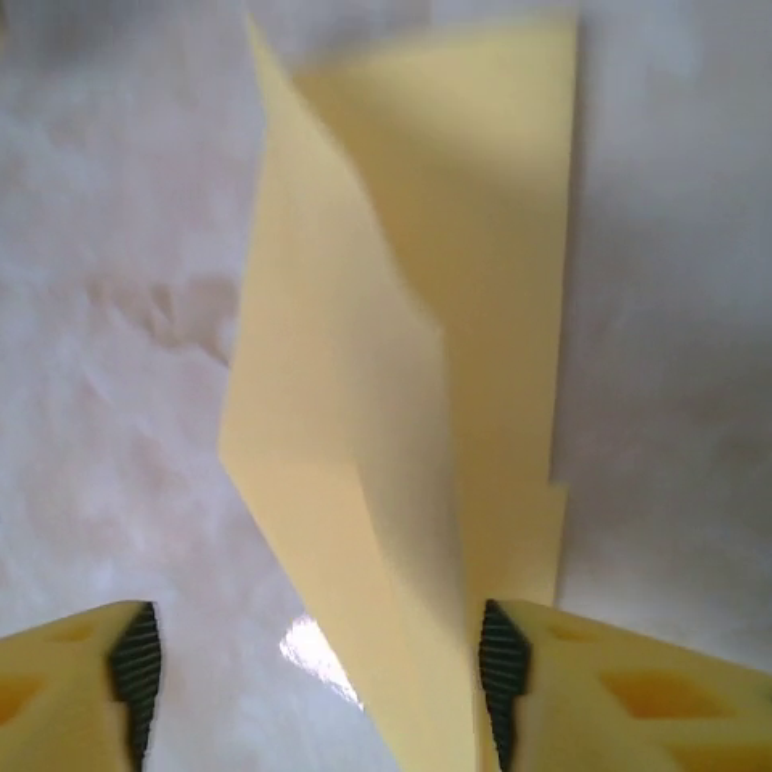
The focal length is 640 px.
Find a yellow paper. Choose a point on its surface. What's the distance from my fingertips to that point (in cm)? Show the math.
Where the fingertips would meet: pixel (323, 631), depth: about 9.3 cm
Yellow paper: pixel (431, 322), depth: about 15.7 cm
Forward = object depth - fingertip depth = 15.7 - 9.3 = 6.4 cm
Right of the fingertips: about 2.7 cm
Down from the fingertips: about -5.3 cm
Straight-line distance = sqrt(forward^2 + right^2 + down^2) = sqrt(6.4^2 + 2.7^2 + (-5.3)^2) = 8.7 cm
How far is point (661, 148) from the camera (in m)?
0.132
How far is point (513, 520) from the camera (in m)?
0.142
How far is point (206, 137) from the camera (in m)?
0.209
